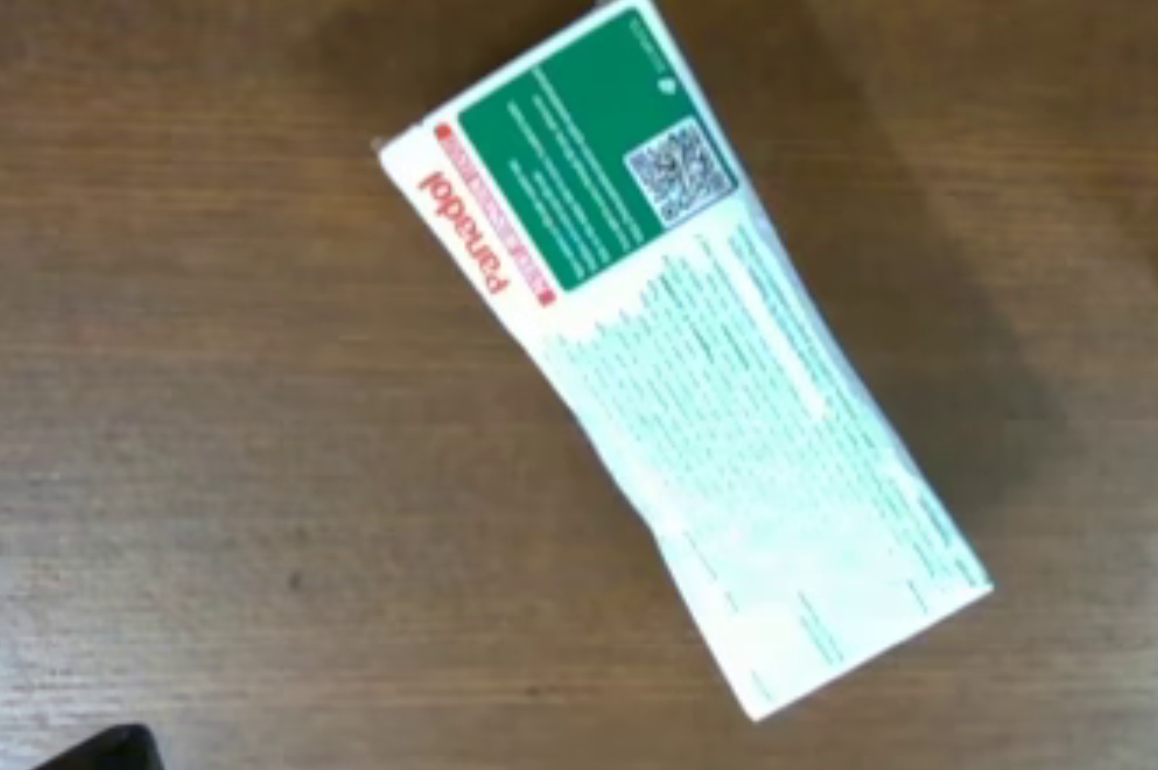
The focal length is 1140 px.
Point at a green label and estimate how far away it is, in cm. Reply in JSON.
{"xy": [596, 145], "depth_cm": 18.4}
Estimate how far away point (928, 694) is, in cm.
24.1
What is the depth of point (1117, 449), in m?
0.231
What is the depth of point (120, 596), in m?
0.227
